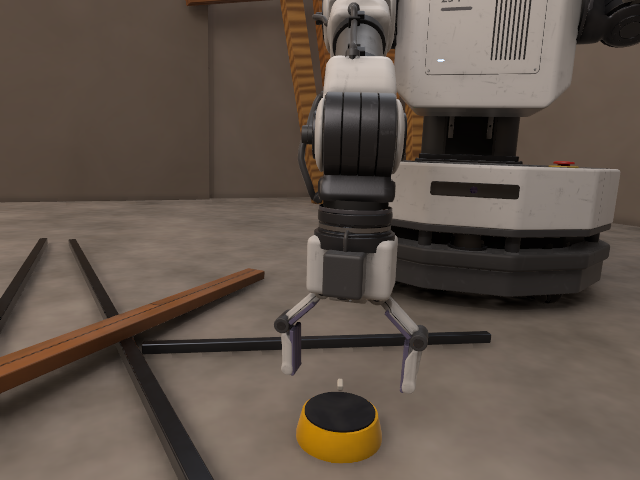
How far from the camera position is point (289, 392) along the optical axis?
49.7 centimetres

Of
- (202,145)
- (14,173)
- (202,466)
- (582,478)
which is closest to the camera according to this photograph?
(202,466)

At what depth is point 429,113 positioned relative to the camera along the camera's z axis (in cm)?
98.4

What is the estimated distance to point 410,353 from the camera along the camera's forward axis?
1.263 ft

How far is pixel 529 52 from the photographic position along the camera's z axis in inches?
32.17

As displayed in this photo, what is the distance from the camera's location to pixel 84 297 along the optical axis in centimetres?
79.2

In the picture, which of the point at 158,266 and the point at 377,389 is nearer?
the point at 377,389

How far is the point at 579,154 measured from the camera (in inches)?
88.83

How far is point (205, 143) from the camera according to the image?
8.242 feet

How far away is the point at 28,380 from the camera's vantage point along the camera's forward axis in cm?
45.1

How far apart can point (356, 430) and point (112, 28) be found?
7.873 feet

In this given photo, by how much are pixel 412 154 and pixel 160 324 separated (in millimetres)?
2155

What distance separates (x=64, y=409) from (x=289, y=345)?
24.0cm

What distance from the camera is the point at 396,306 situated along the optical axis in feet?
1.277

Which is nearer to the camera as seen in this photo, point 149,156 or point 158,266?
point 158,266

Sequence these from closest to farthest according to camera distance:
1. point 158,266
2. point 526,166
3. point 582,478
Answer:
point 582,478, point 526,166, point 158,266

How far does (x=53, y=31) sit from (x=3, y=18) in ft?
0.621

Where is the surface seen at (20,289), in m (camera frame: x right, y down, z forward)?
(-0.523, 0.086, 0.790)

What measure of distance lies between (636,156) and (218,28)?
2181 millimetres

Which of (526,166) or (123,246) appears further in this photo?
(123,246)

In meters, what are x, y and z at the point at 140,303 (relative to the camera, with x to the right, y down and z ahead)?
(-0.306, 0.108, 0.771)

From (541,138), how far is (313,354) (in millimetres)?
2296

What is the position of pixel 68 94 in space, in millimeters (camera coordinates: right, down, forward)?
(-1196, -692, 2154)
